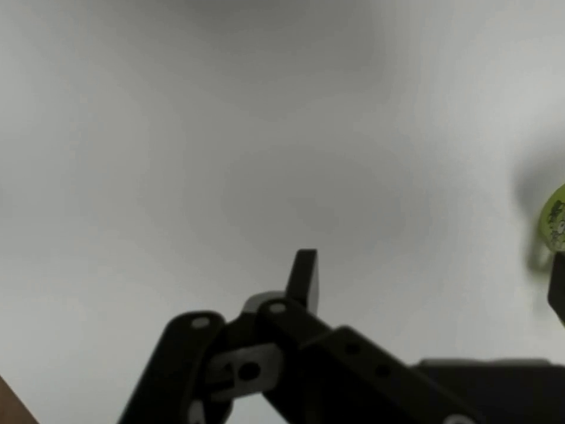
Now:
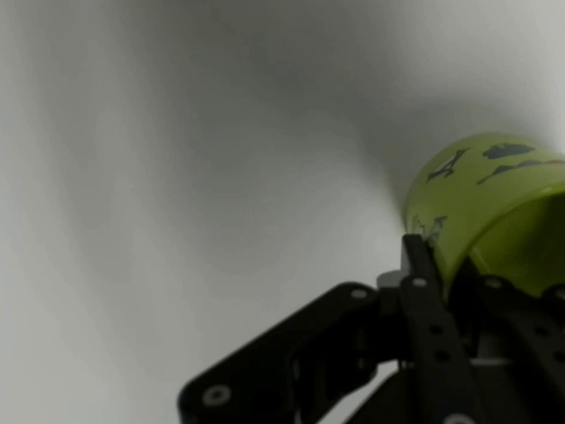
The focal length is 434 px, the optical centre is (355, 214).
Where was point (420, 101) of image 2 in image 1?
[549, 123]
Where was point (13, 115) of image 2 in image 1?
[307, 181]
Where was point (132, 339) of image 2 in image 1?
[380, 298]
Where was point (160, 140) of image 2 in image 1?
[392, 177]
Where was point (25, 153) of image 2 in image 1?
[314, 200]
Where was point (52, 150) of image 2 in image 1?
[329, 196]
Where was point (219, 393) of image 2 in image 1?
on the gripper
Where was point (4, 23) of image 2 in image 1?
[302, 132]
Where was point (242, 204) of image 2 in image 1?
[443, 204]
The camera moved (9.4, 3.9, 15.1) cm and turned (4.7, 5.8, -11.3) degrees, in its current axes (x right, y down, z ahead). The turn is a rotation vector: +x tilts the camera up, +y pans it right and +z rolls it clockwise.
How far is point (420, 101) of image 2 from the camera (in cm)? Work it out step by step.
Match in image 1: (549, 123)
Lens distortion: small
Without the rotation = (549, 123) rotated by (-4.7, -5.8, 11.3) degrees = (507, 196)
Parallax in y = 196 − 101 = 95 px
Pixels from centre = 196 − 214 = -18 px
Depth = (focal length × move down − pixels from centre × move ahead) ÷ parallax = (434 × 3.9 − (-18) × 15.1) ÷ 95 = (1692.6 − (-271.8)) ÷ 95 = 1964.4 ÷ 95 = 20.7 cm
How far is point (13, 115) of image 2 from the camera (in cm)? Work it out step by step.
Match in image 1: (307, 181)
Lens distortion: small
Without the rotation = (307, 181) rotated by (-4.7, -5.8, 11.3) degrees = (266, 203)
Parallax in x = 266 − 13 = 253 px
Pixels from centre = 266 − 355 = -89 px
Depth = (focal length × move right − pixels from centre × move ahead) ÷ parallax = (434 × 9.4 − (-89) × 15.1) ÷ 253 = (4079.6 − (-1343.9)) ÷ 253 = 5423.5 ÷ 253 = 21.4 cm
